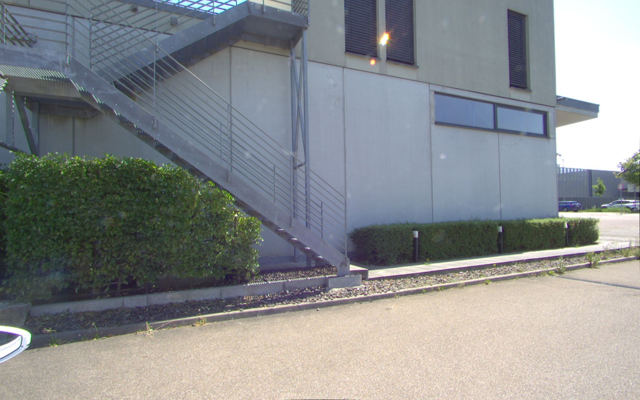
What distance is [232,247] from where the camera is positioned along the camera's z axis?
512 centimetres

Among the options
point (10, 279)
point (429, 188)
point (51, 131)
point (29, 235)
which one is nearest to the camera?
point (29, 235)

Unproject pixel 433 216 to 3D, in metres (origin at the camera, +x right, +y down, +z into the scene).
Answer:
(3.31, 0.30, 9.57)

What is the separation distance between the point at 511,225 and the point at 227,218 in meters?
7.82

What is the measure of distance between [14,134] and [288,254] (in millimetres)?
5243

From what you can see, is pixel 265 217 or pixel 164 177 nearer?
pixel 164 177

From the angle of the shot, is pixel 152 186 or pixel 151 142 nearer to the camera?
pixel 152 186

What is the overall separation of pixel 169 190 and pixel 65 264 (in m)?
1.52

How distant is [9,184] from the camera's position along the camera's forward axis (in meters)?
4.77

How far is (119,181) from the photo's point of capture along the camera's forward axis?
4392 mm

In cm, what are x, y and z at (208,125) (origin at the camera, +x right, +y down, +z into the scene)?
(-207, -142, 603)

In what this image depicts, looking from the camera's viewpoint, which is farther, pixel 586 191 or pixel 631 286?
pixel 586 191

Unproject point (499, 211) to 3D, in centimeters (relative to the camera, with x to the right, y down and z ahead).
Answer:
(584, 16, 1068)

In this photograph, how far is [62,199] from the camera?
13.7ft

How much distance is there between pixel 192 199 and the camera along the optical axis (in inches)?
189

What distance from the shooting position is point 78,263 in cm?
442

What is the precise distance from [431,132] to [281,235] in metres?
5.75

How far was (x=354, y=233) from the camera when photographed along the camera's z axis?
8005 millimetres

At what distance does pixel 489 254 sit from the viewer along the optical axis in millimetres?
8813

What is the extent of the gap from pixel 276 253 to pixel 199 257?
295cm

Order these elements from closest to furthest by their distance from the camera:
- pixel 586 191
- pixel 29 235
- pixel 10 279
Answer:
pixel 29 235
pixel 10 279
pixel 586 191

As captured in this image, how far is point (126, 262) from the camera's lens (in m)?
4.74

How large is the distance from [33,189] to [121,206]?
96cm
